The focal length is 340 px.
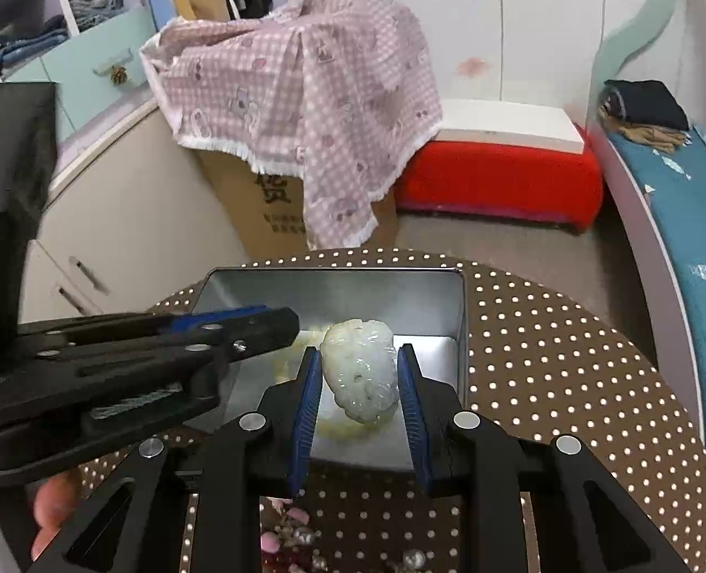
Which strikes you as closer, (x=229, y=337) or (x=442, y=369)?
(x=229, y=337)

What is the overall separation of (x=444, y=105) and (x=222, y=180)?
0.852m

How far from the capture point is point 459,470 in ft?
0.212

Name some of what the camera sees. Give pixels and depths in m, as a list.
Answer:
- white carved jade pendant (360,371): 0.120 m
- box (464,330): 0.142 m

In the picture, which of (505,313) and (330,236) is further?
(330,236)

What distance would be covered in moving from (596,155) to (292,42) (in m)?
1.132

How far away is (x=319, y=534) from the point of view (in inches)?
5.74

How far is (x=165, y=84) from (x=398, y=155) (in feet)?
2.268

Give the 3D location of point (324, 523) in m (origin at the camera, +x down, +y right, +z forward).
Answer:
(0.128, -0.015, 0.149)

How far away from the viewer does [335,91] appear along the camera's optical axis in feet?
1.979

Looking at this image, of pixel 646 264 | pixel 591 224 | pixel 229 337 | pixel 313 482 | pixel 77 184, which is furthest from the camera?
pixel 591 224

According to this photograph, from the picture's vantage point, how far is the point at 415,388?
9.4 cm

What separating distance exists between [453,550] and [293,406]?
13.0 centimetres

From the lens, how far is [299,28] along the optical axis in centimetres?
49.2

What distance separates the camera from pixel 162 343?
0.281 feet

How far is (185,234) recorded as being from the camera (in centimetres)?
86.8

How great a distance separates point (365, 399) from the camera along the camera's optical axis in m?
0.118

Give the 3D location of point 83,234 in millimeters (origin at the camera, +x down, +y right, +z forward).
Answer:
(-109, -592, 559)
